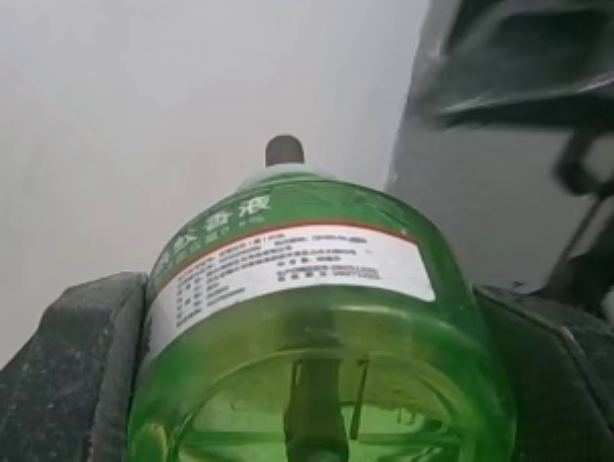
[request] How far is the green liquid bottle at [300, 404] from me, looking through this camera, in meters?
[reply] 0.082 metres
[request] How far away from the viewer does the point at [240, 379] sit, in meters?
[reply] 0.080 metres
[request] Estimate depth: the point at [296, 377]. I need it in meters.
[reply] 0.080 metres
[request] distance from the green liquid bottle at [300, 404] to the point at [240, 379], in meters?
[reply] 0.007 metres
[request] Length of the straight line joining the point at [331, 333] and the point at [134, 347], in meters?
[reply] 0.024 metres
